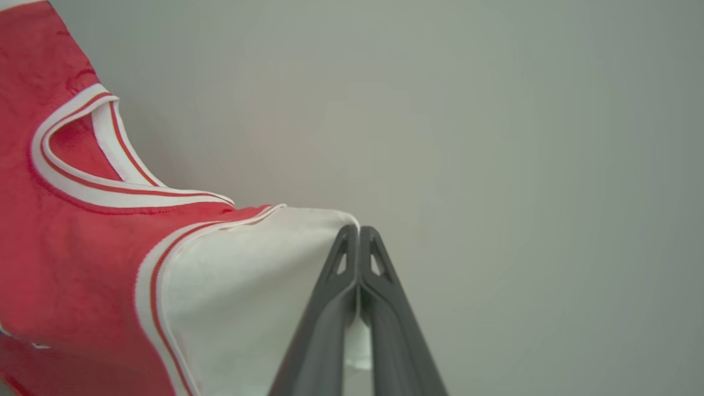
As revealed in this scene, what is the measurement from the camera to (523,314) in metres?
0.28

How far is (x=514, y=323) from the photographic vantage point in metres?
0.28

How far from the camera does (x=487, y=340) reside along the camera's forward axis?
0.30 m

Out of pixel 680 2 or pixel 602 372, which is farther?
pixel 602 372

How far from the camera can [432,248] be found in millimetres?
292

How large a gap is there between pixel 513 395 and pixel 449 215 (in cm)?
19.8

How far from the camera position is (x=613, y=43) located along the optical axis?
0.23 m

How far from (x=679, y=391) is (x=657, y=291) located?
111mm

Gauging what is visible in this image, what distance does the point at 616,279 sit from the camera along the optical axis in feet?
0.84

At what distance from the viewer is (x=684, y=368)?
0.26 m

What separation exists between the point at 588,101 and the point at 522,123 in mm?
50

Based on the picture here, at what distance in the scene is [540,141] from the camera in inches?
9.86

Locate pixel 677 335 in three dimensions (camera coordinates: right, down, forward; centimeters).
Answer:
(28.6, 12.0, 25.8)

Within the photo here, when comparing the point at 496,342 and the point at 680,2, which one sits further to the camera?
the point at 496,342

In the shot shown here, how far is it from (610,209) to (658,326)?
11.9cm

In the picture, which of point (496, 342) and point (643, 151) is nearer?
point (643, 151)

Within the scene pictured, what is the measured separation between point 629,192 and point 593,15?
5.44 inches

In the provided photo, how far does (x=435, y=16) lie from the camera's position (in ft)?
0.81

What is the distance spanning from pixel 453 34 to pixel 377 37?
0.06m

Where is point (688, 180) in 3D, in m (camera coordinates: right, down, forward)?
(0.260, -0.014, 0.232)

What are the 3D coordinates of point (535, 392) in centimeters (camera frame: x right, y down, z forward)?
(18.1, 19.1, 29.6)
